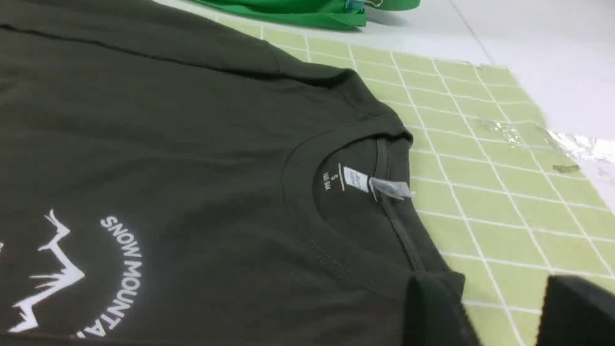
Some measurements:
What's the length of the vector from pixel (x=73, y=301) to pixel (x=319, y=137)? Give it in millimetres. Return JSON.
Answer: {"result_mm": 239}
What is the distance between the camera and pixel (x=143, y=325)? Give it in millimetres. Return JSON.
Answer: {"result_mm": 281}
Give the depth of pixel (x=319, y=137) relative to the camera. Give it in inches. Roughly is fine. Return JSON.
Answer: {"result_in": 18}
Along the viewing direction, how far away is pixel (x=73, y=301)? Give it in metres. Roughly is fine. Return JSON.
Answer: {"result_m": 0.28}
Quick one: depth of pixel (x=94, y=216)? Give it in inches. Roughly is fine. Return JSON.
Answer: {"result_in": 13}
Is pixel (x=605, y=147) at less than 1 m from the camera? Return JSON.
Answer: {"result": true}
